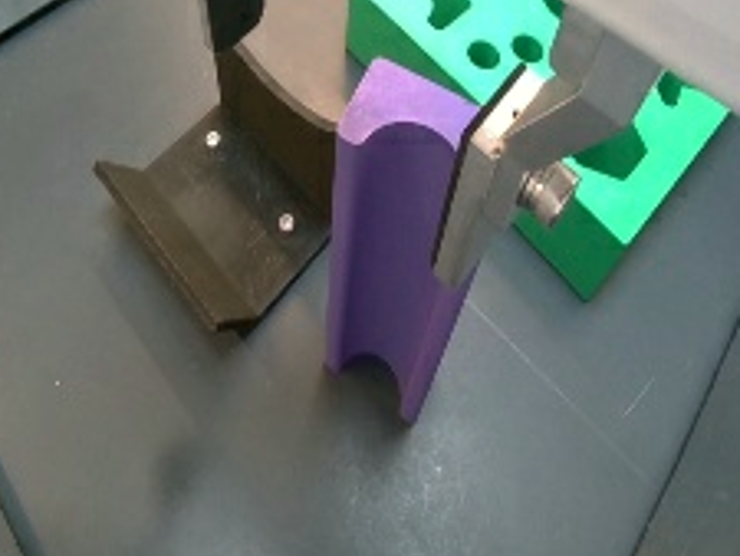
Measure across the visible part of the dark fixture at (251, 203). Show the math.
True span ~ 11.7 cm
Endpoints: (188, 132), (306, 265)
Span in pixels = sqrt((306 - 188)**2 + (265 - 132)**2) = 178 px
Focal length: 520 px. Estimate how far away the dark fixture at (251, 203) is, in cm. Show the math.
Depth = focal length * true span / span in pixels = 520 * 11.7 / 178 = 34.2 cm
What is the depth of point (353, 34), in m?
0.404
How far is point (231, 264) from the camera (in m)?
0.323
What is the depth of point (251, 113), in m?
0.354
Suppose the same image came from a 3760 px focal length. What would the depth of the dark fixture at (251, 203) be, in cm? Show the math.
Depth = focal length * true span / span in pixels = 3760 * 11.7 / 178 = 247.1 cm
